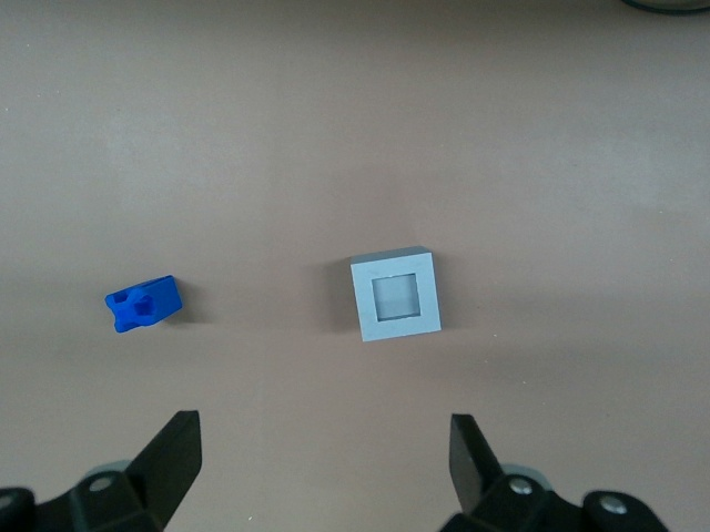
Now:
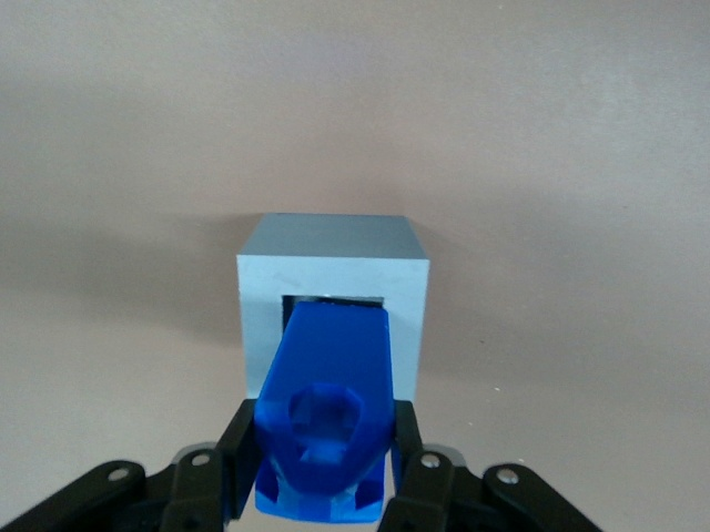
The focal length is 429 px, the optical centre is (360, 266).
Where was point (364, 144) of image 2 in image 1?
[394, 214]
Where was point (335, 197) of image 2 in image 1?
[385, 242]
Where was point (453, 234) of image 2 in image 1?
[447, 250]
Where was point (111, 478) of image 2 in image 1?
on the gripper
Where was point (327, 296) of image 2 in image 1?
[390, 276]
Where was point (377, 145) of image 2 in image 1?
[400, 214]
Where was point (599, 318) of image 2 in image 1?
[540, 282]
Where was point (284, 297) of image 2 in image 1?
[372, 280]
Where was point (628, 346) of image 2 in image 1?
[563, 295]
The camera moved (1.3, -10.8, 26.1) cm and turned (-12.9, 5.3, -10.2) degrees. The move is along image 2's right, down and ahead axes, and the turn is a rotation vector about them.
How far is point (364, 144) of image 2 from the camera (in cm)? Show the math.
Same point in image 1: (394, 214)
Lens distortion: small
Without the rotation = (394, 214) rotated by (12.9, -5.3, 10.2) degrees = (373, 116)
Parallax in y = 116 - 144 = -28 px
Pixels from centre = 116 - 266 = -150 px
Depth = (focal length × move down - pixels from centre × move ahead) / parallax = (429 × (-10.8) - (-150) × 26.1) / (-28) = (-4633.2 - (-3915)) / (-28) = -718.2 / (-28) = 25.7 cm
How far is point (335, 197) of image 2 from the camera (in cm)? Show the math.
Same point in image 1: (385, 242)
Lens distortion: small
Without the rotation = (385, 242) rotated by (12.9, -5.3, 10.2) degrees = (358, 144)
Parallax in y = 144 - 197 = -53 px
Pixels from centre = 144 - 266 = -122 px
Depth = (focal length × move down - pixels from centre × move ahead) / parallax = (429 × (-10.8) - (-122) × 26.1) / (-53) = (-4633.2 - (-3184.2)) / (-53) = -1449 / (-53) = 27.3 cm
